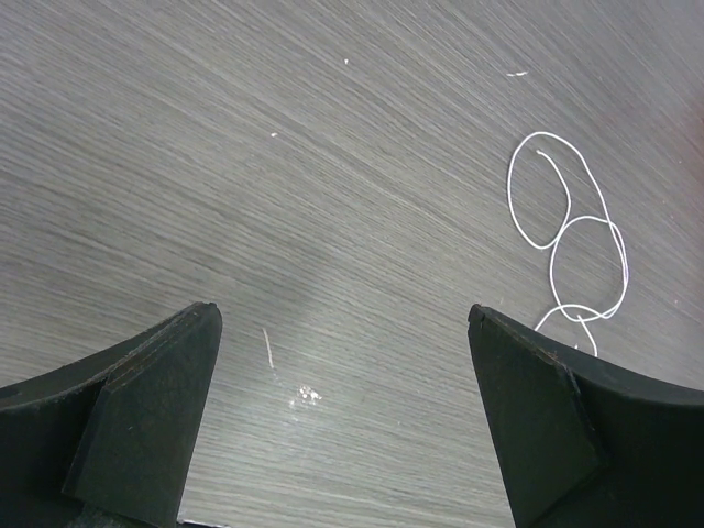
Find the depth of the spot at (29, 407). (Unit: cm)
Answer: The camera is 6.2 cm from the spot at (29, 407).
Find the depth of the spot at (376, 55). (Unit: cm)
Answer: The camera is 28.7 cm from the spot at (376, 55).
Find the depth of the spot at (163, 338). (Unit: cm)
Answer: The camera is 10.9 cm from the spot at (163, 338).
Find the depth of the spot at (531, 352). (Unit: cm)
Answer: The camera is 10.0 cm from the spot at (531, 352).
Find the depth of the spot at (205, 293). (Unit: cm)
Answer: The camera is 23.3 cm from the spot at (205, 293).
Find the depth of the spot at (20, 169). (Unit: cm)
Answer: The camera is 19.6 cm from the spot at (20, 169).
